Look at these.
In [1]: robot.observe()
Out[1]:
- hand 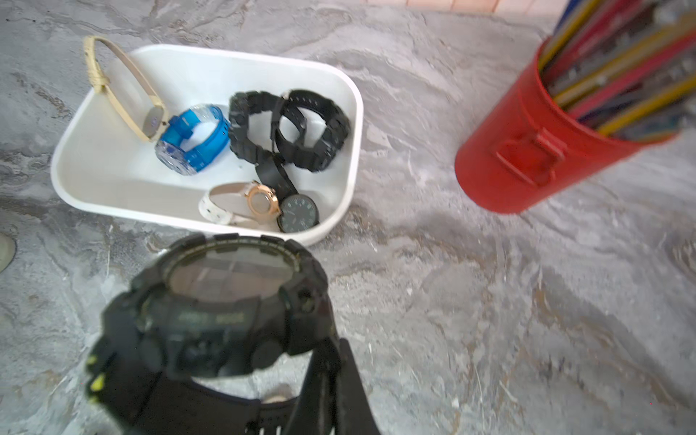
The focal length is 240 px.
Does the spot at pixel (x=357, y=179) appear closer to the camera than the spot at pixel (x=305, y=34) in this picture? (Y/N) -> Y
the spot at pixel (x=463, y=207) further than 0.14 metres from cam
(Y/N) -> Y
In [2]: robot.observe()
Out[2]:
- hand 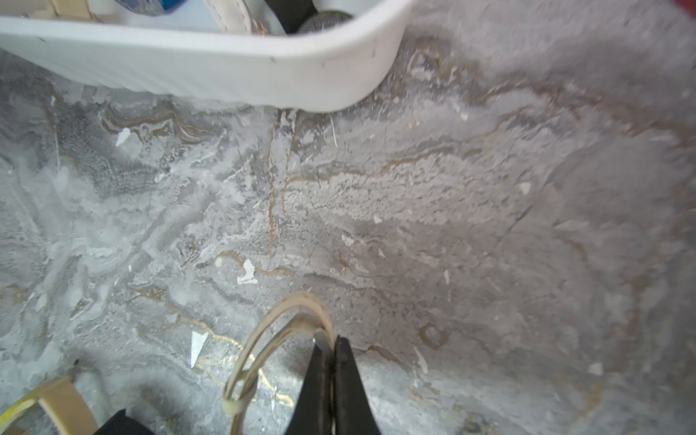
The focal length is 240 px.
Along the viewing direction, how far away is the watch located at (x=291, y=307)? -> 0.136 metres
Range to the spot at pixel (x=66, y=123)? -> 0.171 metres
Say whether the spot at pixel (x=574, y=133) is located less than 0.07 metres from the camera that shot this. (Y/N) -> N
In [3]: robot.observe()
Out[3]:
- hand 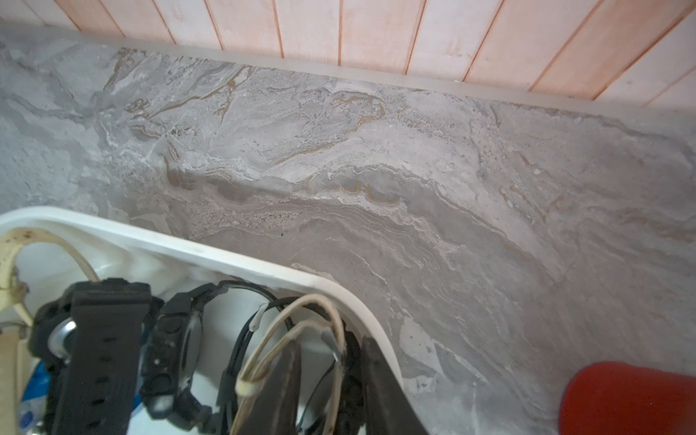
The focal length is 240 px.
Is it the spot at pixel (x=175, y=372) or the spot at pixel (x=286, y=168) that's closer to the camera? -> the spot at pixel (x=175, y=372)
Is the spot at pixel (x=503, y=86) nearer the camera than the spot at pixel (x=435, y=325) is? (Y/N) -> N
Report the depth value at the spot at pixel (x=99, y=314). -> 0.102 metres
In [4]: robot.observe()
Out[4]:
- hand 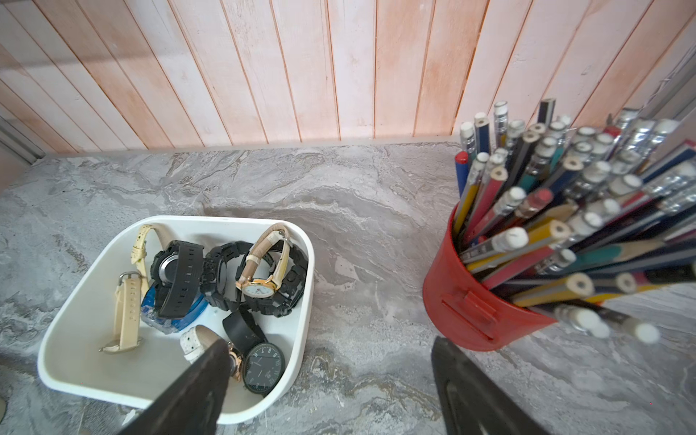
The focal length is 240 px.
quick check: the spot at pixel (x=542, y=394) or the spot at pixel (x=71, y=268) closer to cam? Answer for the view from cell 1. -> the spot at pixel (x=542, y=394)
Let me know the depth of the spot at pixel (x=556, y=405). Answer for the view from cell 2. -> 0.119 metres
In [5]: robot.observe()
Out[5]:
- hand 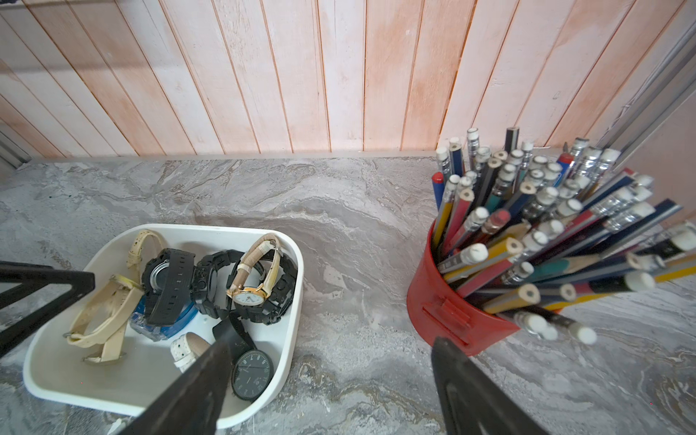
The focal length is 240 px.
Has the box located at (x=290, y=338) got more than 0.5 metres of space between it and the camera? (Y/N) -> N
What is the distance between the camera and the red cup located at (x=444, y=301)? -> 0.186 metres
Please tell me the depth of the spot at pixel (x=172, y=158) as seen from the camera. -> 0.517 metres
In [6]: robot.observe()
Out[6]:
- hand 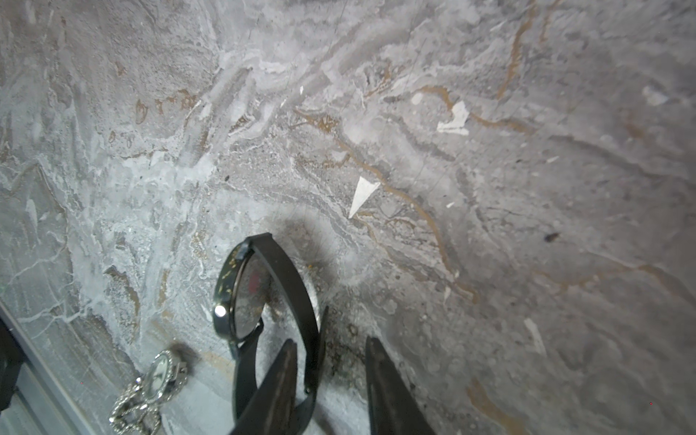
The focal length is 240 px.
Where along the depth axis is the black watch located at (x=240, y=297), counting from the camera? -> 0.100 metres
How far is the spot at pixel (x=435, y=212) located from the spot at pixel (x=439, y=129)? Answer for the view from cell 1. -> 0.101 metres
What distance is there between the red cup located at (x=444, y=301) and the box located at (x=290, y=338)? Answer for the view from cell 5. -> 0.130 metres
